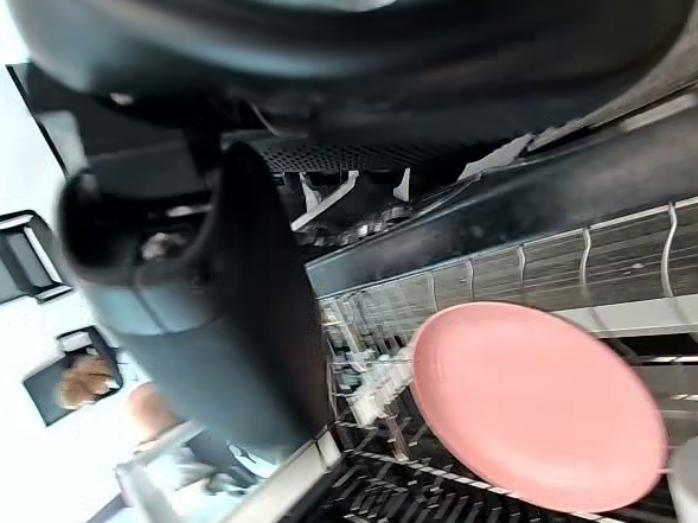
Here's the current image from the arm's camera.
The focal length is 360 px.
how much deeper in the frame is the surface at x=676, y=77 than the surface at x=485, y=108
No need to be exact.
around 7 cm

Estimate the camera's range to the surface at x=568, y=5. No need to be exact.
around 4 cm

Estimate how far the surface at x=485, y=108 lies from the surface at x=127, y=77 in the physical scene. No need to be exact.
around 5 cm

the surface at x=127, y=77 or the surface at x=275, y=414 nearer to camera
the surface at x=127, y=77

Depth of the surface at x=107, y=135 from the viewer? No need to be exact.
around 5 cm

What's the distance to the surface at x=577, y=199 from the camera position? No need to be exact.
around 15 cm

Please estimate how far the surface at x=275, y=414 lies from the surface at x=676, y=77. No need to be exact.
around 16 cm

